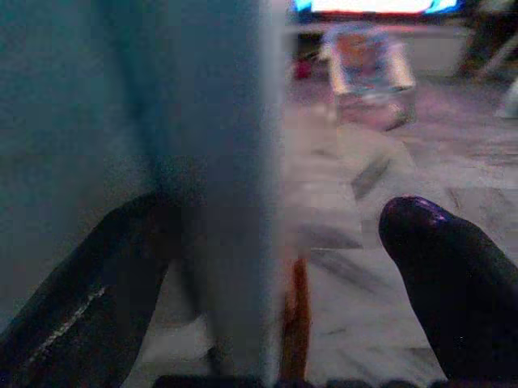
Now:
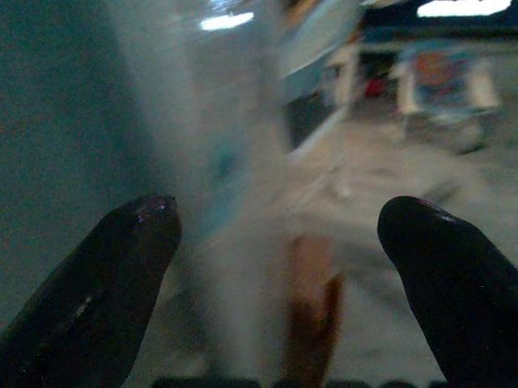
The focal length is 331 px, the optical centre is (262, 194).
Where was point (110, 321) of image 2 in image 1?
on the gripper
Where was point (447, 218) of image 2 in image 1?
on the gripper
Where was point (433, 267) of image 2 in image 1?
on the gripper
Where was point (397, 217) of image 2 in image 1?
on the gripper
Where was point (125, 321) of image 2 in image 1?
on the gripper
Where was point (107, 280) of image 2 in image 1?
on the gripper
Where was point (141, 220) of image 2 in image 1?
on the gripper
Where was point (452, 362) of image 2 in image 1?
on the gripper
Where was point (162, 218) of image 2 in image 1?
on the gripper
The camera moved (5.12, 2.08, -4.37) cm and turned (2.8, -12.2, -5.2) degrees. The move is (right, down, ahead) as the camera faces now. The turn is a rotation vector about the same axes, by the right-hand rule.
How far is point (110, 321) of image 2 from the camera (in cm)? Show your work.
Same point in image 1: it moves with the camera, so can't triangulate
Estimated depth: about 6.3 cm
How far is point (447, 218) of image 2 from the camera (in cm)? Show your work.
Same point in image 1: it moves with the camera, so can't triangulate
Estimated depth: about 8.1 cm
